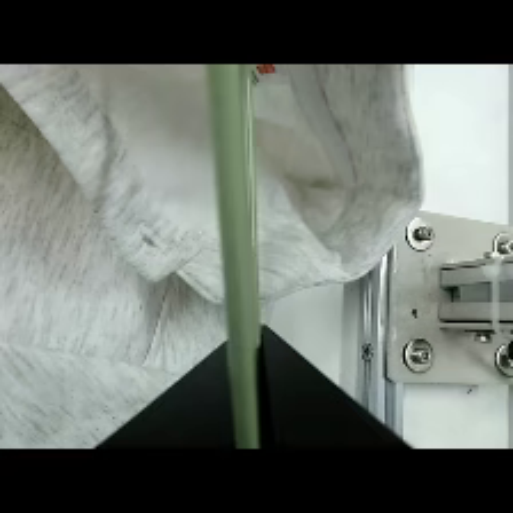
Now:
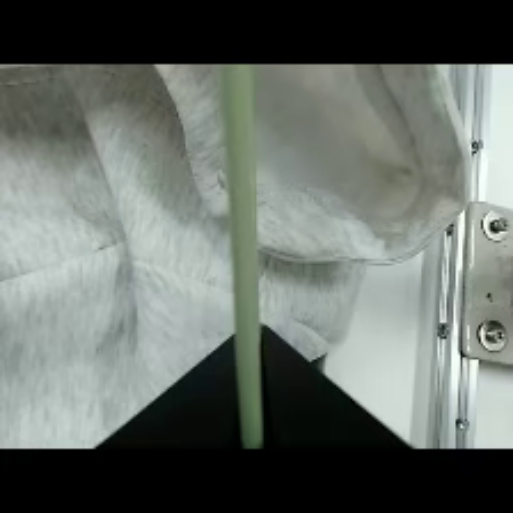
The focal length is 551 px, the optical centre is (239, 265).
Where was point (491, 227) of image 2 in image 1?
[415, 236]
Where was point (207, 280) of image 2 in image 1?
[85, 351]
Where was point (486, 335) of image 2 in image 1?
[412, 356]
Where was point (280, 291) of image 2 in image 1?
[180, 343]
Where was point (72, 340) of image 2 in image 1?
out of view
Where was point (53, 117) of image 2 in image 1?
out of view
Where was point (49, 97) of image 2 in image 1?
out of view
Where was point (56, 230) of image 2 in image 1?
out of view
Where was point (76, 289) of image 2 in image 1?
out of view
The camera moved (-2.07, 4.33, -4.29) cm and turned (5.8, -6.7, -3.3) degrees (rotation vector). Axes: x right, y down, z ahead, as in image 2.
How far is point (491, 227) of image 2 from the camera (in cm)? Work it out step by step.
In image 1: (415, 236)
Lens distortion: small
Without the rotation = (415, 236) rotated by (-5.8, 6.7, 3.3) degrees = (489, 304)
Shift in y = 304 - 227 = 77 px
Pixels from centre = 304 - 265 = 39 px
Depth = (focal length · move down - pixels from centre · move ahead) / shift = (551 · 4.33 - 39 · (-4.29)) / 77 = (2385.83 - (-167.31)) / 77 = 2553.14 / 77 = 33.2 cm
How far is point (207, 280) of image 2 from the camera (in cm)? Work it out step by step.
In image 1: (85, 351)
Lens distortion: small
Without the rotation = (85, 351) rotated by (-5.8, 6.7, 3.3) degrees = (144, 399)
Shift in y = 399 - 280 = 119 px
Pixels from centre = 399 - 265 = 134 px
Depth = (focal length · move down - pixels from centre · move ahead) / shift = (551 · 4.33 - 134 · (-4.29)) / 119 = (2385.83 - (-574.86)) / 119 = 2960.69 / 119 = 24.9 cm
